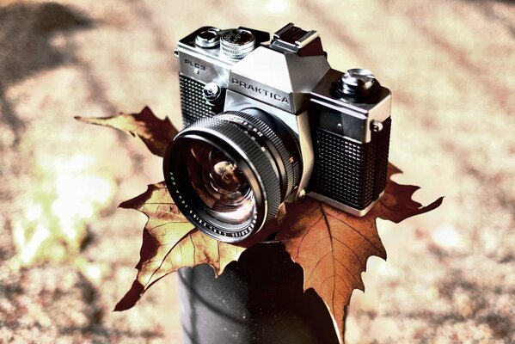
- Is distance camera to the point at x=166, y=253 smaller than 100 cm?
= Yes.
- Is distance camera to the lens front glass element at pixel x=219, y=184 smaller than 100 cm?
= Yes.
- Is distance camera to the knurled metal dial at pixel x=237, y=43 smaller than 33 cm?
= No.
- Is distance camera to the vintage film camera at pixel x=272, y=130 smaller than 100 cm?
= Yes.
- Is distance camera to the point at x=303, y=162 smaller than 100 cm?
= Yes.
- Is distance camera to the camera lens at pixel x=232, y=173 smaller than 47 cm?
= No.
